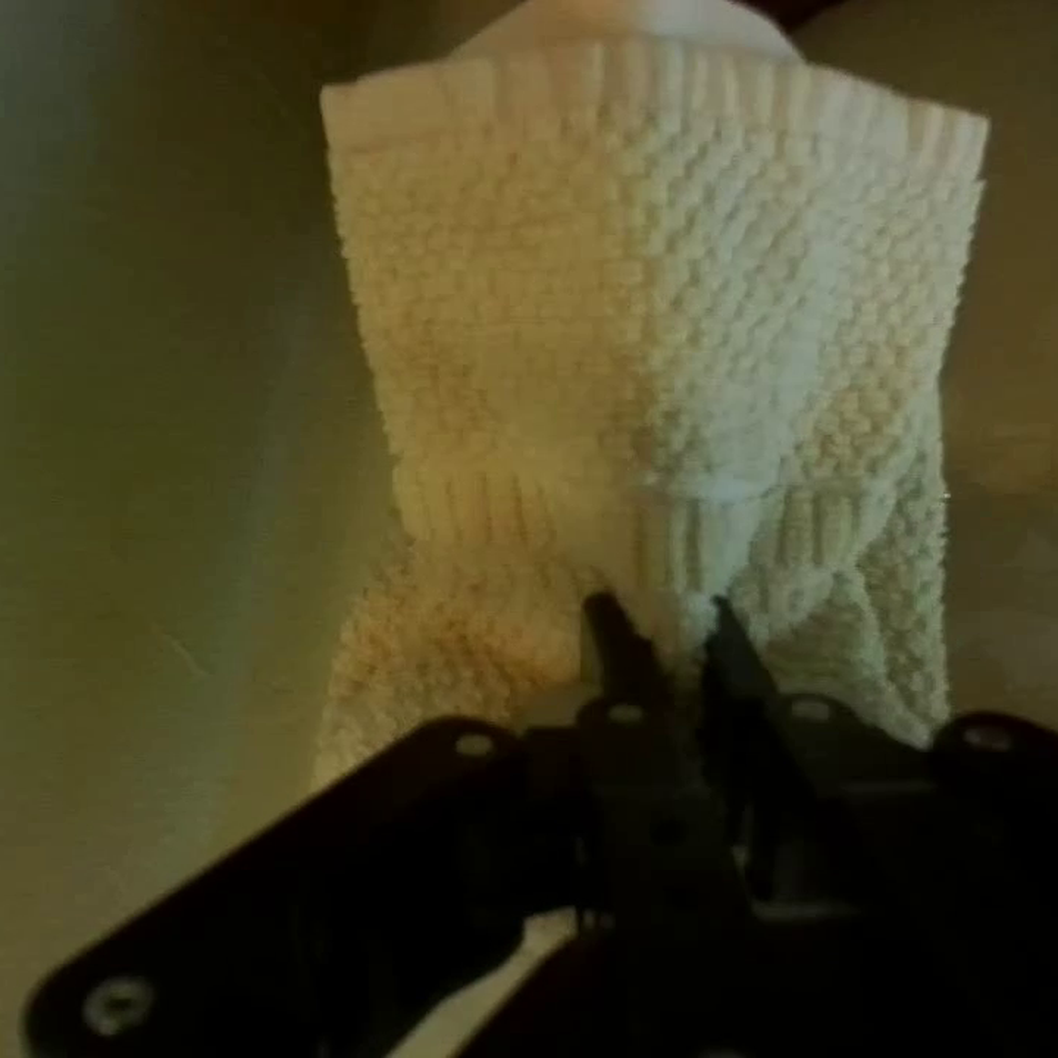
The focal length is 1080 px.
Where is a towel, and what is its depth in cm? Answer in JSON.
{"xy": [654, 294], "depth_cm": 14.8}
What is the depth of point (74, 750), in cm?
39.2
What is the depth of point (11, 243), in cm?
35.4
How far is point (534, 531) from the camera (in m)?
0.168
